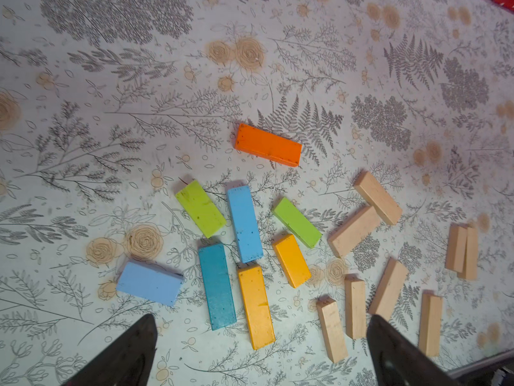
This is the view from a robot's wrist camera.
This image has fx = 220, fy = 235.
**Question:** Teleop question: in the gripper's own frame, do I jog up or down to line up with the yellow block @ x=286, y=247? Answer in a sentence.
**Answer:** In the tool frame, pointing straight at the yellow block @ x=286, y=247 requires the gripper to move down.

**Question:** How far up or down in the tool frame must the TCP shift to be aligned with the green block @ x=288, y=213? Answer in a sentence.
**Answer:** In the tool frame, the vertical correction needed to align with the green block @ x=288, y=213 is 5.6 cm down.

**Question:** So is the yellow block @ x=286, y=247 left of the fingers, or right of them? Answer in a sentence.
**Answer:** In this image, the yellow block @ x=286, y=247 sits on the gripper's right.

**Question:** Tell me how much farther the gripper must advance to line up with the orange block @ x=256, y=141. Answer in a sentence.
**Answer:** Looking down the gripper's axis, the fingertips are behind the orange block @ x=256, y=141 by 21.2 cm.

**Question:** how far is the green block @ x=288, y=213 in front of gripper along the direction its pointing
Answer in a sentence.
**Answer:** The axial distance from the jaws to the green block @ x=288, y=213 is 18.4 cm.

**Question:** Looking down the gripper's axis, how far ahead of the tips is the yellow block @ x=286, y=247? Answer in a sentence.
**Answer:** Projected onto the approach axis, the distance from the fingertips to the yellow block @ x=286, y=247 comes to 16.1 cm.

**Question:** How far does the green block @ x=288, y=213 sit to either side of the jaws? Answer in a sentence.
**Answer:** Taken left-right from the claw, the green block @ x=288, y=213 is located 3.2 cm right.

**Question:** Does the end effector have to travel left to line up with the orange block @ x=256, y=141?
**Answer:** Yes

